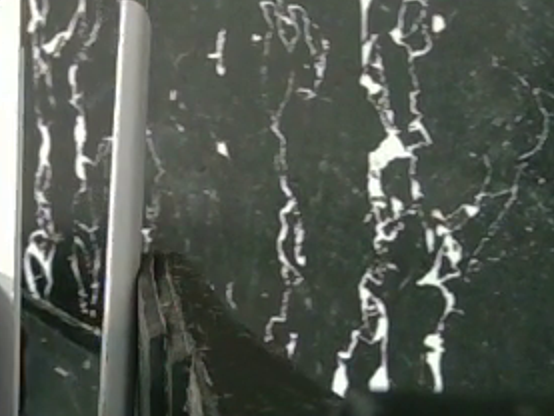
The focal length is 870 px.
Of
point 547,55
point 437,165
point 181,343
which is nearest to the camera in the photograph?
point 181,343

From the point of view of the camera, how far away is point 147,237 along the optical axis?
1.166 ft

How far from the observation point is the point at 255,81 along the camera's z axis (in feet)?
0.989

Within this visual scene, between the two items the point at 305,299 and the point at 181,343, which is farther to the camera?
the point at 305,299

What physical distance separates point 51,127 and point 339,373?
0.193 metres

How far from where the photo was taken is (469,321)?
251 mm

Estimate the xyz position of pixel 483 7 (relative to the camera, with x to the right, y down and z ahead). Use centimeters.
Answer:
(5.3, -5.3, 23.8)

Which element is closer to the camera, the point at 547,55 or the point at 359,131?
the point at 547,55

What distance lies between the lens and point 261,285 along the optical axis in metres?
0.310

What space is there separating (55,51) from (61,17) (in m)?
0.017

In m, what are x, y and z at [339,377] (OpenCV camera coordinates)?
(0.018, 0.054, 0.288)

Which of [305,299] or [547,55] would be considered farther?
[305,299]

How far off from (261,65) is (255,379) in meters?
0.215

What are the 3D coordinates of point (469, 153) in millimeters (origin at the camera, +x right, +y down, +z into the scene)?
(50, -15, 246)

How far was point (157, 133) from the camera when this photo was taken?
0.344m

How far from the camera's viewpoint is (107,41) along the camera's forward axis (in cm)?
36.2

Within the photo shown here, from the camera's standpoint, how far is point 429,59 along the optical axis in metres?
0.251

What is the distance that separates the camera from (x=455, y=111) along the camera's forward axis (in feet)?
0.811

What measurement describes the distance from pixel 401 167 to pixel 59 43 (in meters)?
0.198

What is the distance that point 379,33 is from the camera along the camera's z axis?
0.262m

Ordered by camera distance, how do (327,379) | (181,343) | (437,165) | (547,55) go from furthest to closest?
(327,379)
(437,165)
(547,55)
(181,343)

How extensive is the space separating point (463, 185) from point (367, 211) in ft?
0.112

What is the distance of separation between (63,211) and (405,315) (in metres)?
0.194
